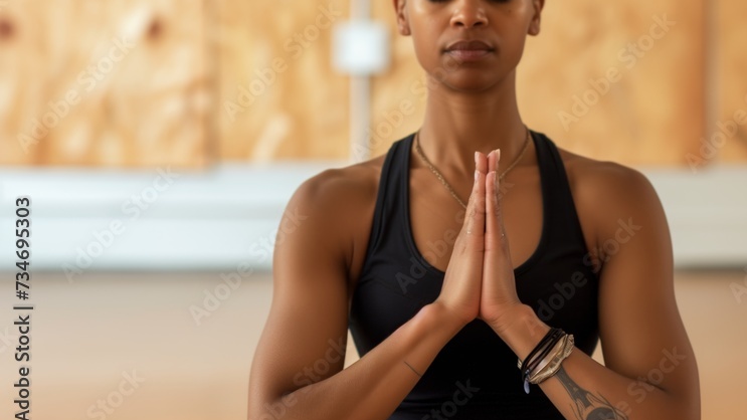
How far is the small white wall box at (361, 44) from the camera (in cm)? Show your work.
Edges: (332, 48), (390, 47)
Actual span ≈ 24.5 cm
Span in the image = √((390 − 332)² + (48 − 47)²) = 58 px
Focal length ≈ 2180 px
Distance = focal length × actual span ÷ span in the image = 2180 × 24.5 ÷ 58 = 920.9 cm
